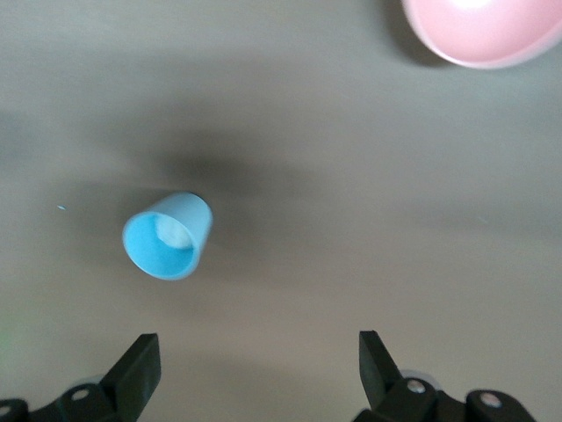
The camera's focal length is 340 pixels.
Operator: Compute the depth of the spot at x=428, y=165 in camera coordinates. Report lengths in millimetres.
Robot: ~357 mm
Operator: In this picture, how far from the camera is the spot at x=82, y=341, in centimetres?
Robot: ~54.0 cm
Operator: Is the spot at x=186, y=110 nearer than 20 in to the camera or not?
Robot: yep
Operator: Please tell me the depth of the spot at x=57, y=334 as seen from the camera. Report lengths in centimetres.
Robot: ~54.0 cm
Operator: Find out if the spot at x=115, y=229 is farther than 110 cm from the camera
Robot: nope
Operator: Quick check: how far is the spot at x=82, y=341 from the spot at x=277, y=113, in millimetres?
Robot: ~481 mm
